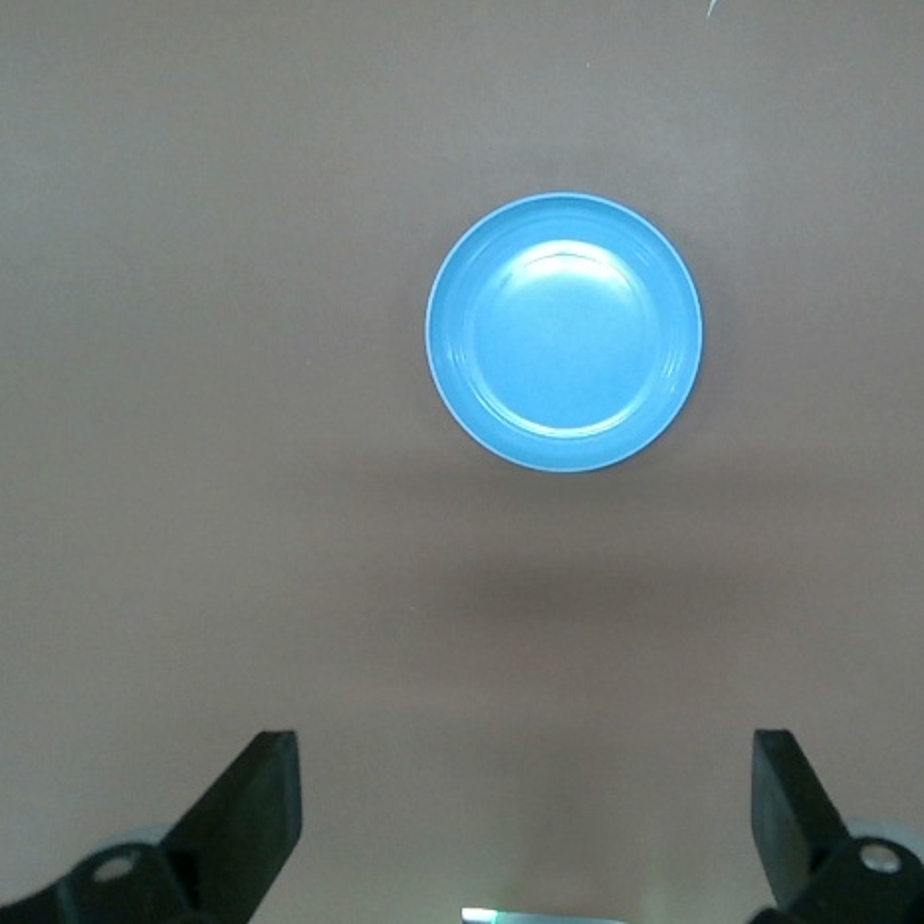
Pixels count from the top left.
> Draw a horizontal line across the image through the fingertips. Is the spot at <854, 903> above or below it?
below
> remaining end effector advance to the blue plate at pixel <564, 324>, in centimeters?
41.1
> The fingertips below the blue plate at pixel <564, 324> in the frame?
yes
